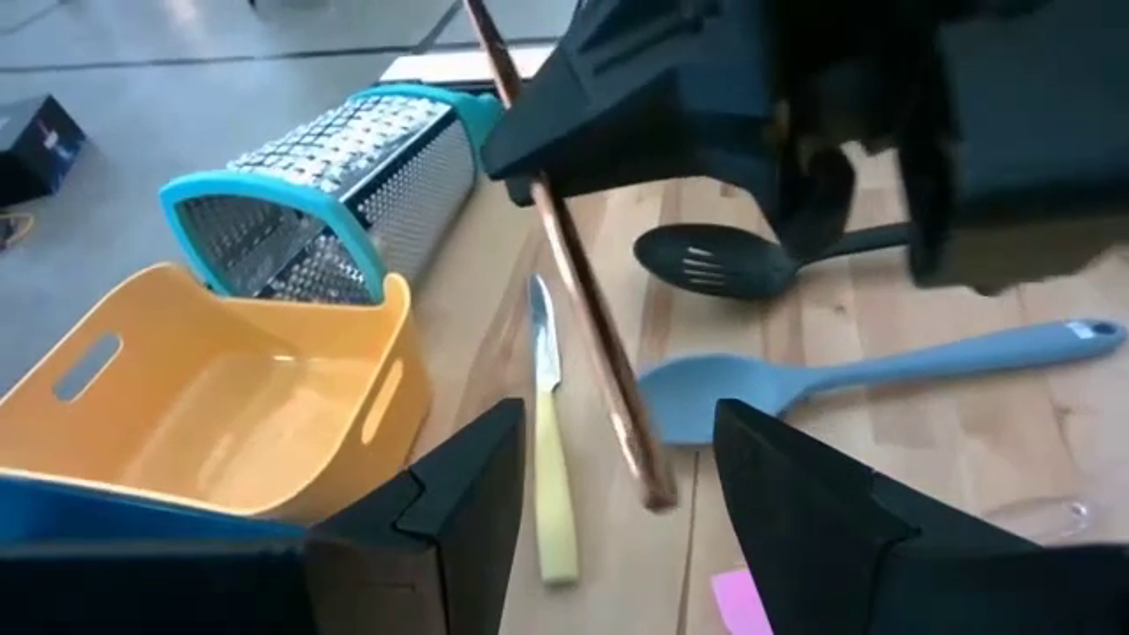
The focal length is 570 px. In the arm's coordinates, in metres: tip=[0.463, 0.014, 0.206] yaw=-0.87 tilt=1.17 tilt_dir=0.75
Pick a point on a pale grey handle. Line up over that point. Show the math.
Pale grey handle: pixel (1052, 343)
Going straight down, the gripper lands: below the picture
Offset right in the picture: about 0.231 m
Offset up in the picture: about 0.148 m
Picture right, in the arm's axes = (cos(yaw), sin(yaw)) = (cos(-0.87), sin(-0.87)) = (0.645, -0.764)
Picture up, in the arm's axes = (-sin(yaw), cos(yaw)) = (0.764, 0.645)
Move = offset right * picture right + offset up * picture up = 0.231 * (0.645, -0.764) + 0.148 * (0.764, 0.645) = (0.262, -0.081) m
Target = tip + move = (0.463, 0.014) + (0.262, -0.081) = (0.725, -0.067) m
Length of the move = sqrt(0.262^2 + (-0.081)^2) = 0.274 m
Lined up already (within 0.02 m)? 0.274 >= 0.02, so no
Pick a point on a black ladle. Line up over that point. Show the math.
Black ladle: pixel (711, 258)
Going straight down, the gripper lands: below the picture
Offset right in the picture: about 0.063 m
Offset up in the picture: about 0.228 m
Picture right, in the arm's axes = (cos(yaw), sin(yaw)) = (cos(-0.87), sin(-0.87)) = (0.645, -0.764)
Picture up, in the arm's axes = (-sin(yaw), cos(yaw)) = (0.764, 0.645)
Move = offset right * picture right + offset up * picture up = 0.063 * (0.645, -0.764) + 0.228 * (0.764, 0.645) = (0.215, 0.099) m
Target = tip + move = (0.463, 0.014) + (0.215, 0.099) = (0.678, 0.113) m
Length of the move = sqrt(0.215^2 + 0.099^2) = 0.237 m
Lined up already (within 0.02 m)? 0.237 >= 0.02, so no
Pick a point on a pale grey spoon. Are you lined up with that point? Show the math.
Pale grey spoon: pixel (683, 387)
Going straight down, the gripper lands: below the picture
Offset right in the picture: about 0.033 m
Offset up in the picture: about 0.138 m
Picture right, in the arm's axes = (cos(yaw), sin(yaw)) = (cos(-0.87), sin(-0.87)) = (0.645, -0.764)
Picture up, in the arm's axes = (-sin(yaw), cos(yaw)) = (0.764, 0.645)
Move = offset right * picture right + offset up * picture up = 0.033 * (0.645, -0.764) + 0.138 * (0.764, 0.645) = (0.127, 0.064) m
Target = tip + move = (0.463, 0.014) + (0.127, 0.064) = (0.590, 0.078) m
Length of the move = sqrt(0.127^2 + 0.064^2) = 0.142 m
Lined up (within 0.02 m)? 0.142 >= 0.02, so no
